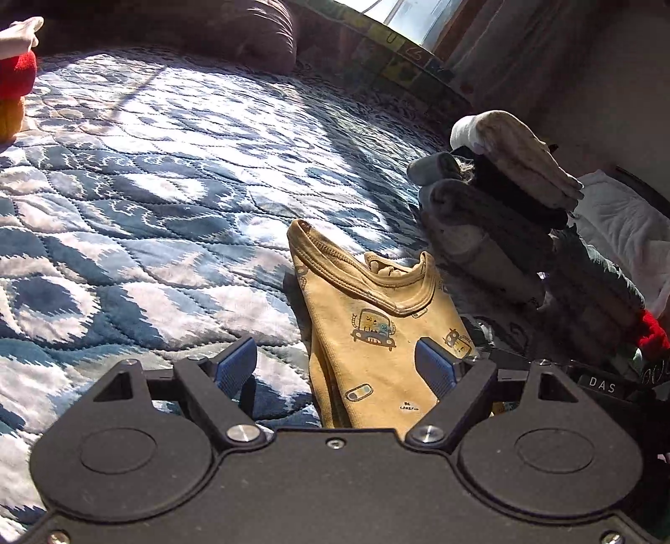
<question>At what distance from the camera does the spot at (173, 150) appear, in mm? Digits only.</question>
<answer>279</answer>
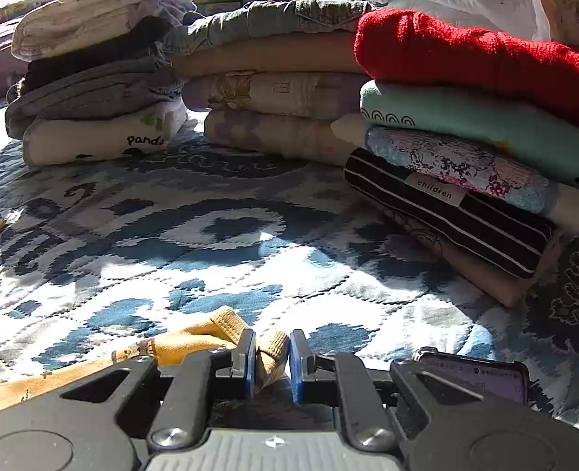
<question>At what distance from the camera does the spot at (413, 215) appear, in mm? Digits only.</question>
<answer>244</answer>
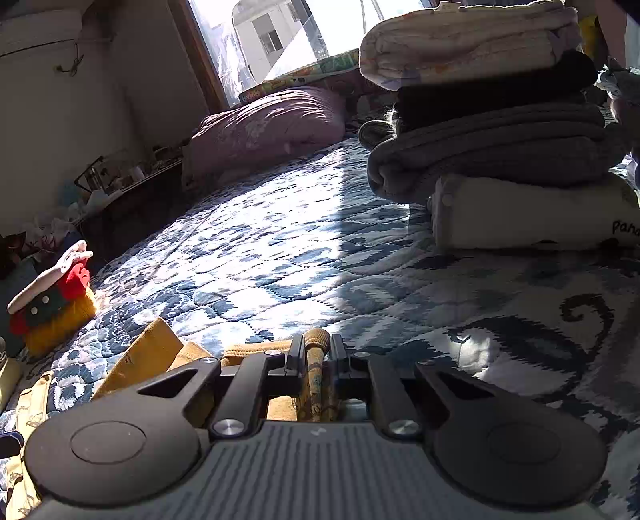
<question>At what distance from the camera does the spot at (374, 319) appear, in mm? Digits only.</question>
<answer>200</answer>
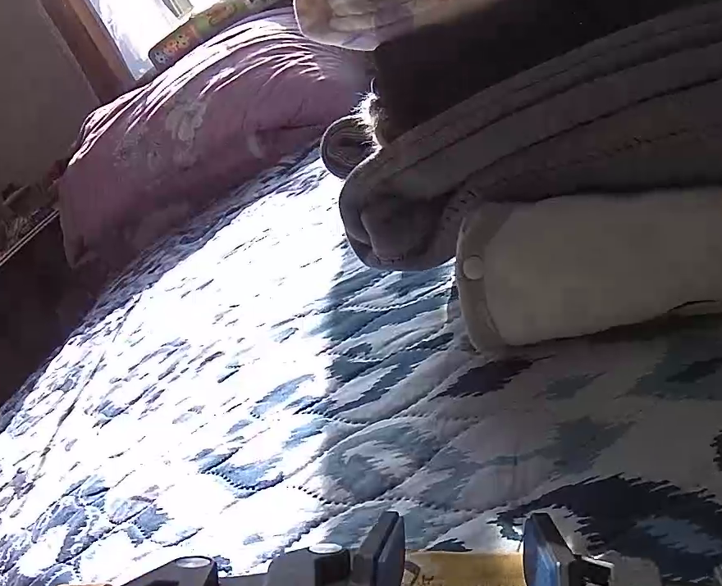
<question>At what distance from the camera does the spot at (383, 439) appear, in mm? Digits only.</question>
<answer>259</answer>
